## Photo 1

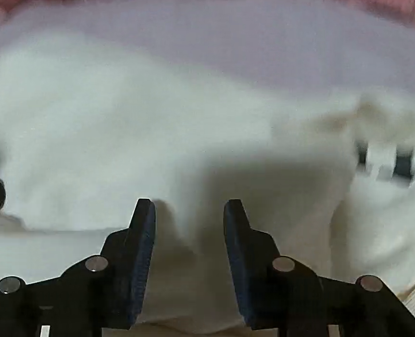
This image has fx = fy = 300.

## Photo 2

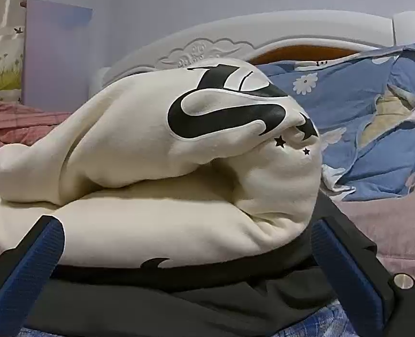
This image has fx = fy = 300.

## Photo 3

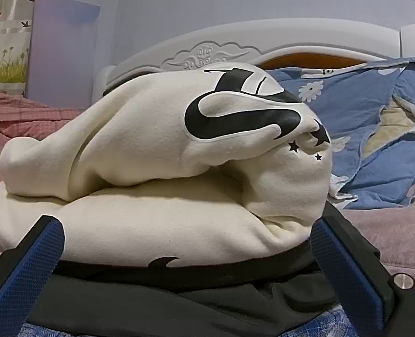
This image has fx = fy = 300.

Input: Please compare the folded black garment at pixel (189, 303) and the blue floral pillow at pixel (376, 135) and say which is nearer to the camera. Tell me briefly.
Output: The folded black garment sits closer.
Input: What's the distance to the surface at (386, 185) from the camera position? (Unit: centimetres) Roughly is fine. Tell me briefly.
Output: The camera is 38 cm from the surface at (386, 185).
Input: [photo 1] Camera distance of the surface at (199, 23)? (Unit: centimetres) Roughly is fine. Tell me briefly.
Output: Somewhere near 32 cm.
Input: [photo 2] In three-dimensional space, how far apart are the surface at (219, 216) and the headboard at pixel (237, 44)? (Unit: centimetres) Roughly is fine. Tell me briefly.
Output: Looks like 77 cm.
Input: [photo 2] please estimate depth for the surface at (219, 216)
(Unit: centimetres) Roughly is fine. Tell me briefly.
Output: 18 cm.
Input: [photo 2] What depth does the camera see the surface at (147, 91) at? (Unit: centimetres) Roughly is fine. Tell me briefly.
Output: About 17 cm.
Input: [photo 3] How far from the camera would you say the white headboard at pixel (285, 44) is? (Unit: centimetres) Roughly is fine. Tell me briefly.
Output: Somewhere near 75 cm.
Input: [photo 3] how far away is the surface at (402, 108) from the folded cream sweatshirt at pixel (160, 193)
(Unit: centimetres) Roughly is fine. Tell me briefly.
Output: Close to 51 cm.
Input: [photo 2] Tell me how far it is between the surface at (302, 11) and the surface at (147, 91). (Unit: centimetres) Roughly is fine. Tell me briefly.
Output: My estimate is 72 cm.
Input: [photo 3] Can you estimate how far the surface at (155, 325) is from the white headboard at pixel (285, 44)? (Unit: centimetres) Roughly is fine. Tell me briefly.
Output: roughly 76 cm
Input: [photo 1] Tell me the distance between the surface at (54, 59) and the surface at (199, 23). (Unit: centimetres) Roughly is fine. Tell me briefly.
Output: It comes to 21 cm.
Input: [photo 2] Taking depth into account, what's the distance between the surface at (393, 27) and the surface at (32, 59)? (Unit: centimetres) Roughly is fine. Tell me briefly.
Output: ~139 cm
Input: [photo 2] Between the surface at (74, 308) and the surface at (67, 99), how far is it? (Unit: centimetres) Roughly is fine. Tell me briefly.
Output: Approximately 134 cm.
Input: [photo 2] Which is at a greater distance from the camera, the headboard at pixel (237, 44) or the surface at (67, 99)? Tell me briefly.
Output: The surface at (67, 99) is the more distant one.
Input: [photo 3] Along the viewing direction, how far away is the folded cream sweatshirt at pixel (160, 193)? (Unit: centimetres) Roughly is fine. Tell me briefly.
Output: 20 cm or so.
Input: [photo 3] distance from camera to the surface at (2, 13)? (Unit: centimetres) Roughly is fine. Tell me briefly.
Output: 92 cm.
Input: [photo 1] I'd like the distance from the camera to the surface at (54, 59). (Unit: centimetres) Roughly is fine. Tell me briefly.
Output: Close to 16 cm.
